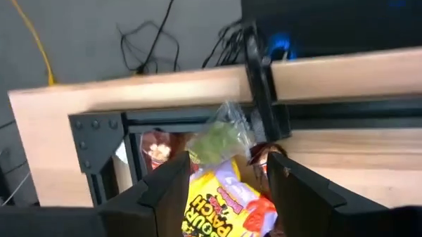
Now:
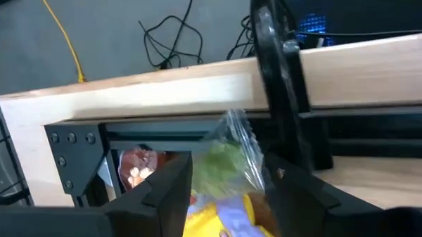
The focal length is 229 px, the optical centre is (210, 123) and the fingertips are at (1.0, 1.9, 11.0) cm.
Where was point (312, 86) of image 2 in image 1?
[279, 87]
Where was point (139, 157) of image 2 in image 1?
[156, 136]
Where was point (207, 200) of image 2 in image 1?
[206, 167]
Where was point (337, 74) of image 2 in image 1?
[295, 80]
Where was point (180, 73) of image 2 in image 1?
[182, 76]
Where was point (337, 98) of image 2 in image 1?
[295, 94]
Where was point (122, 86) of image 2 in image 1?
[138, 85]
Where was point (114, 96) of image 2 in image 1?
[127, 93]
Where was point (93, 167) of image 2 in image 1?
[112, 148]
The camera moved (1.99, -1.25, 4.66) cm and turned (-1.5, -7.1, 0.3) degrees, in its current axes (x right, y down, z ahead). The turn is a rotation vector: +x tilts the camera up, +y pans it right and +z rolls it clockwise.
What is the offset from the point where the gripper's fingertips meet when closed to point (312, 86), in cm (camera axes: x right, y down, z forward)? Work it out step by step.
In image 1: (279, 87)
Lens distortion: small
With the camera's turn undone = (279, 87) rotated by (1.5, 7.1, -0.3) degrees = (312, 79)
Parallax in y = 79 − 86 = -7 px, too small to triangulate
Estimated depth ≈ 9.8 cm
Right of the camera = (x − centre x) × depth / focal length = (312 − 210) × 9.8 / 229 = 4.4 cm
Down from the camera = (y − centre y) × depth / focal length = (86 − 123) × 9.8 / 229 = -1.6 cm
From the fingertips = (right, down, depth) − fingertips = (4.4, -1.6, 9.8) − (1.0, 1.9, 11.0) = (3.4, -3.5, -1.2) cm
Between the fingers? no
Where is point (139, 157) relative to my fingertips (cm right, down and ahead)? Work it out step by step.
In image 1: (156, 136)
Lens distortion: small
With the camera's turn undone = (156, 136) rotated by (1.5, 7.1, -0.3) degrees = (185, 130)
Parallax in x = 185 − 139 = 46 px
Pixels from centre = 185 − 210 = -25 px
Depth = (focal length × move right − pixels from centre × move ahead) / parallax = (229 × 1.99 − (-25) × 4.66) / 46 = (455.71 − (-116.5)) / 46 = 572.21 / 46 = 12.4 cm
Right of the camera = (x − centre x) × depth / focal length = (139 − 210) × 12.4 / 229 = -3.8 cm
Down from the camera = (y − centre y) × depth / focal length = (157 − 123) × 12.4 / 229 = 1.8 cm
From the fingertips = (right, down, depth) − fingertips = (-3.8, 1.8, 12.4) − (1.0, 1.9, 11.0) = (-4.8, -0.1, 1.4) cm
Between the fingers? maybe
